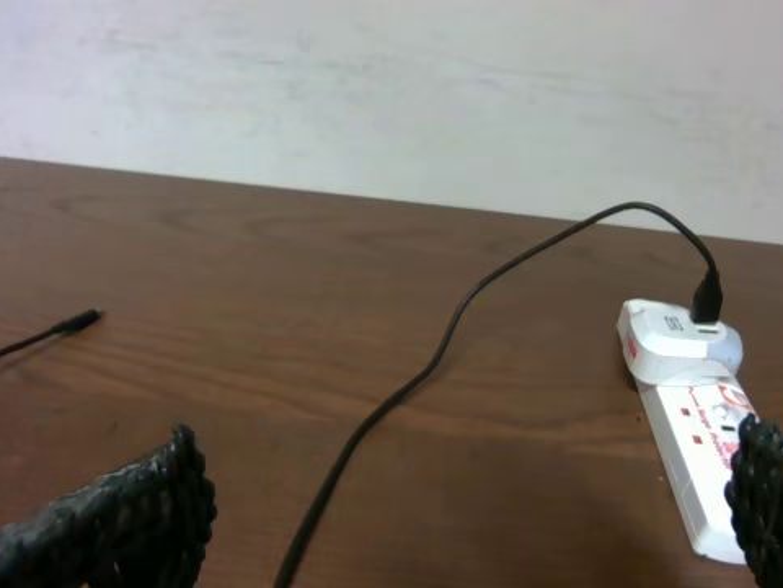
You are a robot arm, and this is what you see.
I need to know whether the white adapter seen at x=682, y=353 is less than 200 millimetres from the hand's fingertips. Return JSON.

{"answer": false}

